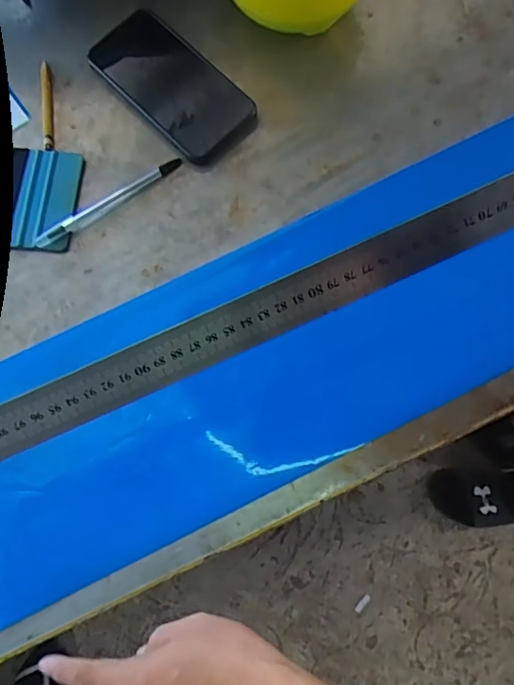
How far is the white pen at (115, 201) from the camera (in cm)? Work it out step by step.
Edges: (34, 246), (181, 163)
Physical span across the view ≈ 15.3 cm
Apparent span = sqrt((181 - 34)^2 + (246 - 163)^2) = 169 px
Focal length ≈ 550 px
Depth = focal length * physical span / apparent span = 550 * 15.3 / 169 = 49.8 cm
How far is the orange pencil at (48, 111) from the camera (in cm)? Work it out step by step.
Edges: (45, 61), (49, 150)
Physical span across the view ≈ 8.6 cm
Apparent span = sqrt((49 - 45)^2 + (150 - 61)^2) = 89 px
Depth = focal length * physical span / apparent span = 550 * 8.6 / 89 = 53.1 cm
